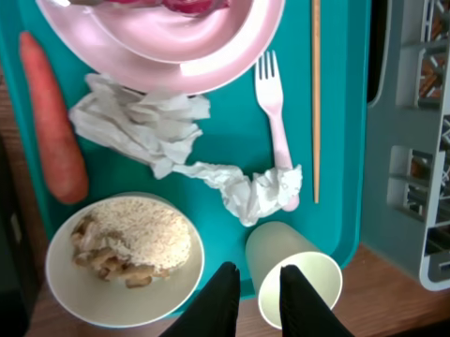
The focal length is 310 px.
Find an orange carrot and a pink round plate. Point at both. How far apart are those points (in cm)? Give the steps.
Orange carrot: at (63, 162), depth ≈ 23.1 cm
Pink round plate: at (171, 37), depth ≈ 24.8 cm
Gap in the image plane ≈ 12.9 cm
Depth gap = 24.8 − 23.1 = 1.7 cm
Straight-line distance = √(gap in the image plane² + depth gap²) = √(12.9² + 1.7²) = 13.0 cm
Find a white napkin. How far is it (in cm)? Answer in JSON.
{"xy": [140, 124], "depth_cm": 23.1}
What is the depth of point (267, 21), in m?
0.25
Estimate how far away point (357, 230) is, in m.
0.34
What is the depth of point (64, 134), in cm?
23.2
